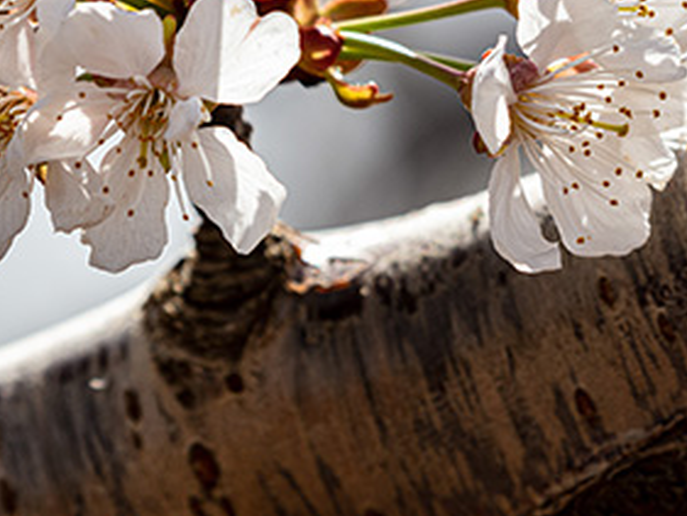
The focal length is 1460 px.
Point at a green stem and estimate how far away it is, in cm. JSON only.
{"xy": [426, 13], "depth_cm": 14.7}
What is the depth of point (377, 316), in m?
0.17
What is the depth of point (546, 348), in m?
0.16
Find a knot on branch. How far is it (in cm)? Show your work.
Pixel: (216, 299)
Opposite edges: (160, 350), (289, 233)
Apparent size = sqrt((289 - 160)^2 + (350 - 233)^2) = 174 px
Real size: about 2.0 cm
Distance = focal length * real size / apparent size = 1460 * 2.0 / 174 = 16.8 cm
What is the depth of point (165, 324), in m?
0.17
